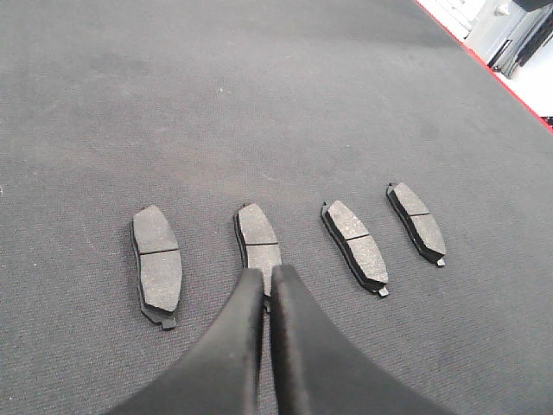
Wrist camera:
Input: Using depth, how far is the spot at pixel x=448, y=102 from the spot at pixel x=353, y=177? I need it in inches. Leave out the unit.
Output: 12.4
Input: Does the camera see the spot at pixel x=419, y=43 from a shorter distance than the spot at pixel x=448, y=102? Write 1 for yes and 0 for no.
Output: 0
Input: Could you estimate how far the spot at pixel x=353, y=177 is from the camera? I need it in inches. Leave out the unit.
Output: 20.2
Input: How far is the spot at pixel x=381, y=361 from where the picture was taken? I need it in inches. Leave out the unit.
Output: 14.5
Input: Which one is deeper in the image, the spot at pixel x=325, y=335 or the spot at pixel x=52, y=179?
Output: spot at pixel x=52, y=179
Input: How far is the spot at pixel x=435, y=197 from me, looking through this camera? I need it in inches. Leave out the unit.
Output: 21.2
